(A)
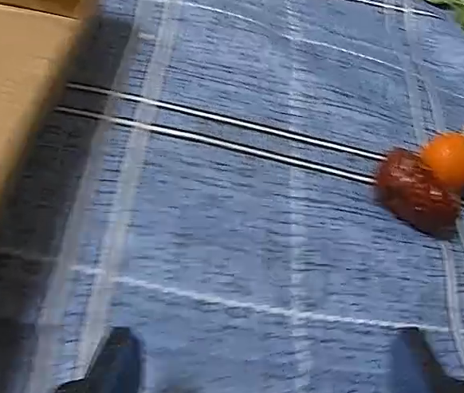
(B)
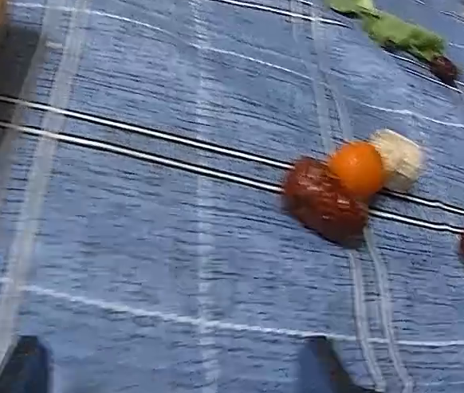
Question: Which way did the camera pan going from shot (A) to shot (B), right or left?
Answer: Right

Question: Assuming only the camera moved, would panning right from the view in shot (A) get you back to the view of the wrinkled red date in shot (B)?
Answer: Yes

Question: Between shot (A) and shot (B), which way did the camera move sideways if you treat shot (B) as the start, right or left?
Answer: Left

